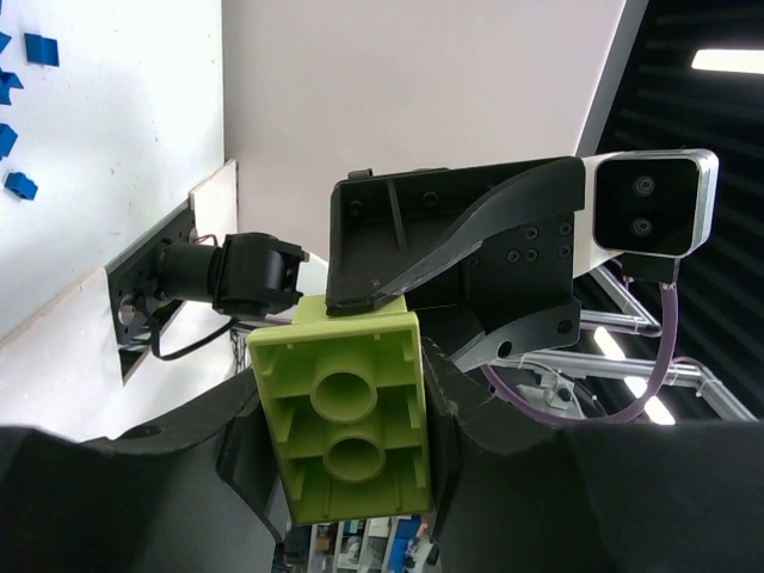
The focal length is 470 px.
**Question:** Suppose a straight sweep across the picture passes the yellow-green plastic brick at <340, 384> and then the tiny blue lego at <41, 48>. Does it end on the left or right side?
**Answer:** Left

**Question:** If the yellow-green plastic brick at <340, 384> drifted to the right in the image and the tiny blue lego at <41, 48> didn't move, would the two get closer horizontally?
**Answer:** No

**Question:** If I tell someone to run a cable straight from the camera to one object, which needs less cable, the tiny blue lego at <41, 48> or the yellow-green plastic brick at <340, 384>?
**Answer:** The yellow-green plastic brick

